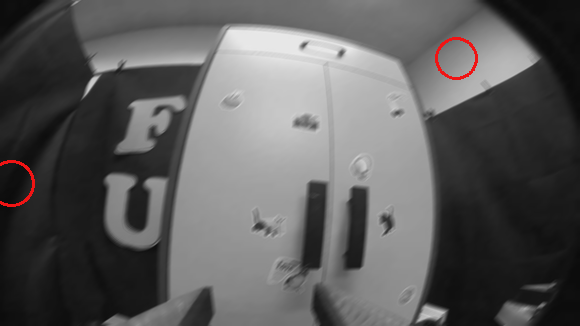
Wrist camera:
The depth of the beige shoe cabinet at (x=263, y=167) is 34.6 centimeters.
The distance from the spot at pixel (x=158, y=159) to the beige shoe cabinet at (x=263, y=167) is 58.5 centimeters.
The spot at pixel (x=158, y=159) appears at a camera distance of 71.1 centimeters.
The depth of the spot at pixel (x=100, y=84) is 72.5 centimeters.
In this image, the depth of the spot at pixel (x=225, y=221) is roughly 30.4 centimeters.
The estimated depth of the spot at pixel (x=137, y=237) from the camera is 58.8 centimeters.
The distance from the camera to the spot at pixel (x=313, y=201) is 30.8 centimeters.
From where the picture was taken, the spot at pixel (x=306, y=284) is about 29.1 centimeters away.
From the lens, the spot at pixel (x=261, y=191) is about 33.1 centimeters away.
